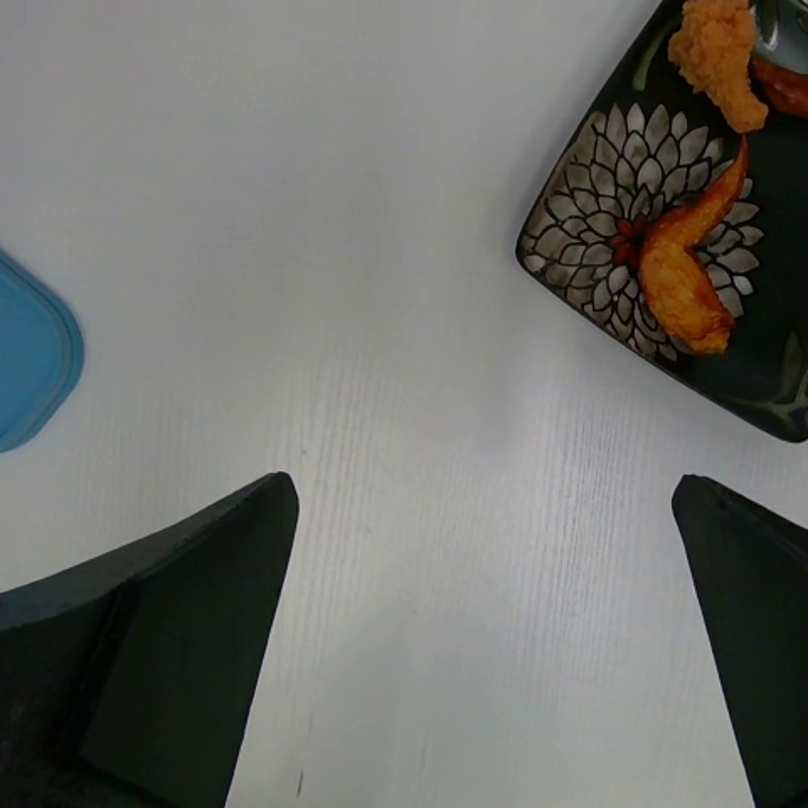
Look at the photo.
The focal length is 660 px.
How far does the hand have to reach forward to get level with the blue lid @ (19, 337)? Roughly 17.0 centimeters
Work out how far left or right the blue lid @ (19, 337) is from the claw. 25.5 centimeters left
